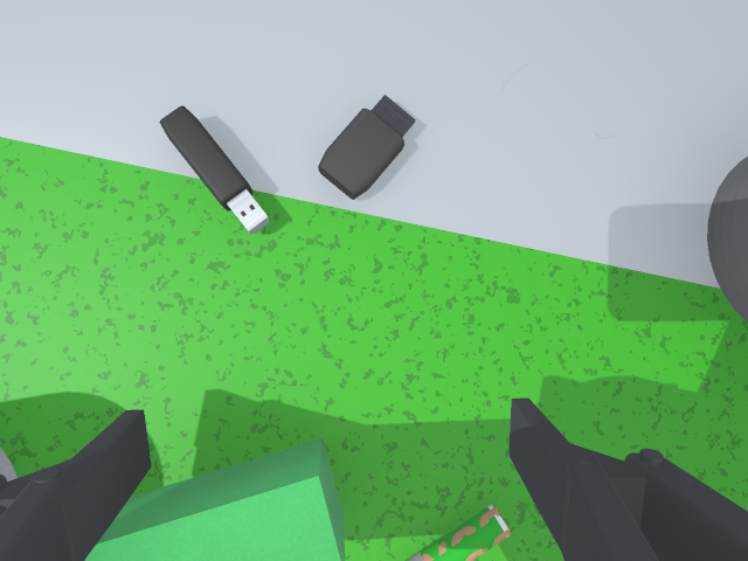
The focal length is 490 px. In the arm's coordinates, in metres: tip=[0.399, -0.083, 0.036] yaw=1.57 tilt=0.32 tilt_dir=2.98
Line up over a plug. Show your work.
Plug: pixel (214, 167)
Where the gripper would land: (331, 418)
Error right in the picture ≈ -0.036 m
Error up in the picture ≈ 0.083 m
Picture right, in the arm's axes = (cos(yaw), sin(yaw)) = (cos(1.57), sin(1.57)) = (0.001, 1.000)
Picture up, in the arm's axes = (-sin(yaw), cos(yaw)) = (-1.000, 0.001)
Move = error right × picture right + error up × picture up = -0.036 × (0.001, 1.000) + 0.083 × (-1.000, 0.001) = (-0.083, -0.036) m
Target = tip + move = (0.399, -0.083) + (-0.083, -0.036) = (0.316, -0.119) m
Length of the move = √((-0.083)² + (-0.036)²) = 0.090 m
Lined up before the move (within 0.02 m)? 0.090 ≥ 0.02, so no
